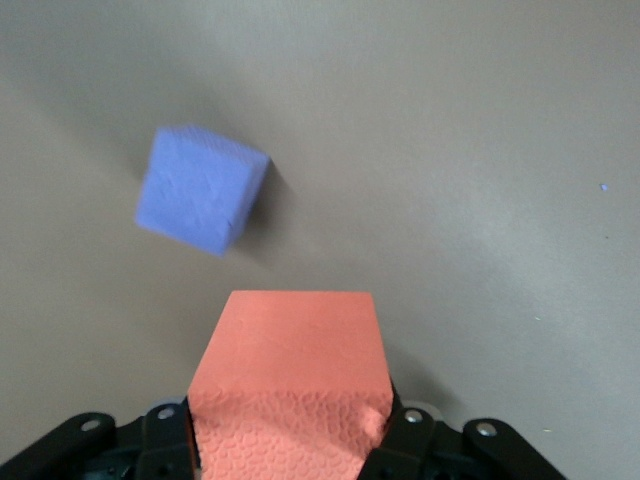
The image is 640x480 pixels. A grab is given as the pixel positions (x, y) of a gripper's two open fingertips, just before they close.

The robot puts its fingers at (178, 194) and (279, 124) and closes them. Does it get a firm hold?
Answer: No

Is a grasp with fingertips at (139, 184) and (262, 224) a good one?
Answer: Yes

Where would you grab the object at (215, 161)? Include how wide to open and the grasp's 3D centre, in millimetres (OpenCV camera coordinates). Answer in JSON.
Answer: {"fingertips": [[166, 126], [243, 240]], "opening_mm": 90, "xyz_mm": [-79, -40, 262]}

